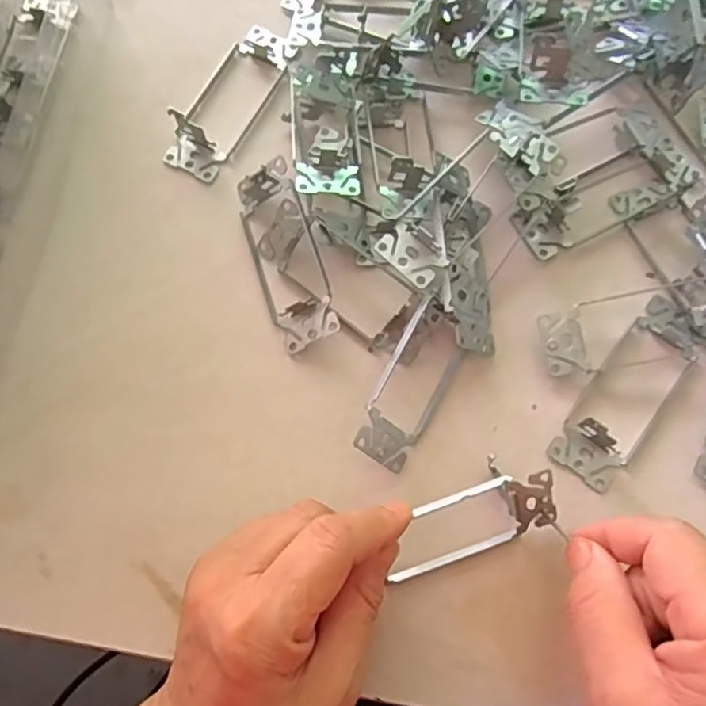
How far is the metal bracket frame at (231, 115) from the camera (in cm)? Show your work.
Opposite edges: (270, 32), (170, 167)
Real span ≈ 9.7 cm
Apparent span = √((270 - 170)² + (167 - 32)²) = 168 px
Focal length ≈ 620 px
Distance = focal length · real span / apparent span = 620 · 9.7 / 168 = 35.8 cm
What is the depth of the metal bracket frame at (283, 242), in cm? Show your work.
Opposite edges: (259, 167), (314, 343)
Real span ≈ 9.6 cm
Apparent span = √((314 - 259)² + (343 - 167)²) = 184 px
Distance = focal length · real span / apparent span = 620 · 9.6 / 184 = 32.3 cm
